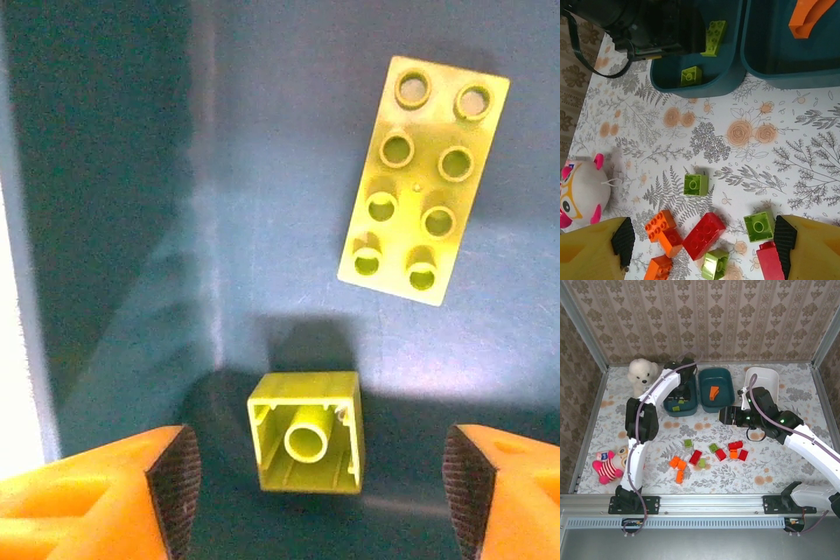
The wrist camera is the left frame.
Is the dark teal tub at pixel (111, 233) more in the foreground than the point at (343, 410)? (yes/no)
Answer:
Yes.
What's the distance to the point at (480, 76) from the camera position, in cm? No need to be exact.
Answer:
11cm.
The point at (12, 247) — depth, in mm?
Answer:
95mm.
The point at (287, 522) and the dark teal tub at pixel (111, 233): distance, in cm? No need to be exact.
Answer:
11cm.
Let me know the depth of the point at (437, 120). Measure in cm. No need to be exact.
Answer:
12cm.
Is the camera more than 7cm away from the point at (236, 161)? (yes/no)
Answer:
Yes.
